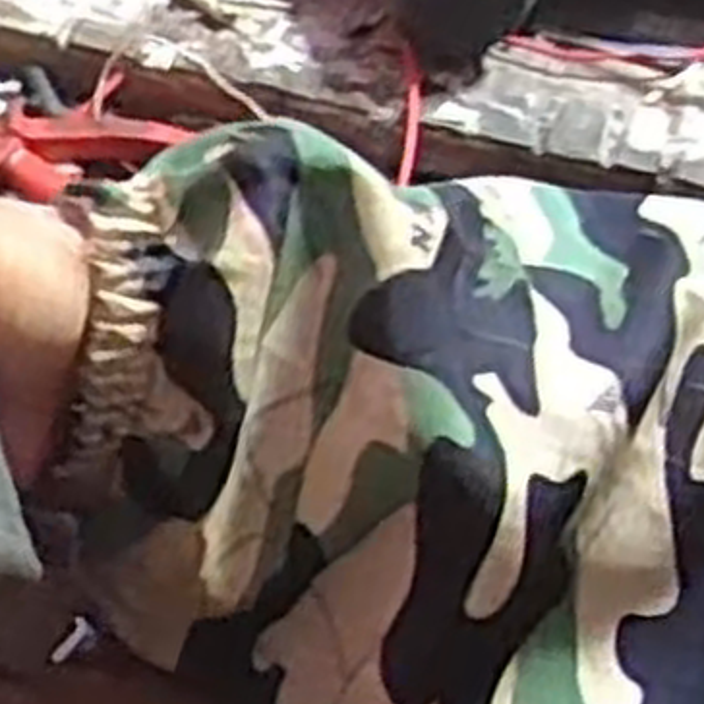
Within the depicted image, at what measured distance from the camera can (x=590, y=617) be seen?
0.378 meters

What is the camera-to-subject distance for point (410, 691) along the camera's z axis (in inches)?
13.84

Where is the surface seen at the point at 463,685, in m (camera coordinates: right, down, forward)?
(0.025, 0.075, 0.356)

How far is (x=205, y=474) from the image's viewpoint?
32.3 cm

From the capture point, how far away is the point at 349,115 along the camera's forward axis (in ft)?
1.670

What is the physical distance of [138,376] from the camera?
323 millimetres

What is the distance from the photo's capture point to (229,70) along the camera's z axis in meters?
0.516

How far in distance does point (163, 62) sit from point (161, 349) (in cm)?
22.3

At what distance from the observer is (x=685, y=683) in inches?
15.22

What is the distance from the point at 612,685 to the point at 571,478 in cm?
6.0

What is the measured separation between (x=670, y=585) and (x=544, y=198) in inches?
4.18

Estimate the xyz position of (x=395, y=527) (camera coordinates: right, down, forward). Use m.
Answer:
(0.009, 0.039, 0.344)

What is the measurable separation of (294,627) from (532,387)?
0.078m

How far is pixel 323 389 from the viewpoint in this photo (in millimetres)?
342

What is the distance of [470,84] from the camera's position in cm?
52.1

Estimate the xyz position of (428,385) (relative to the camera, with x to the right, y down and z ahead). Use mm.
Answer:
(16, 7, 335)

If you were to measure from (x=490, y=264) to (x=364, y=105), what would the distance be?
156mm
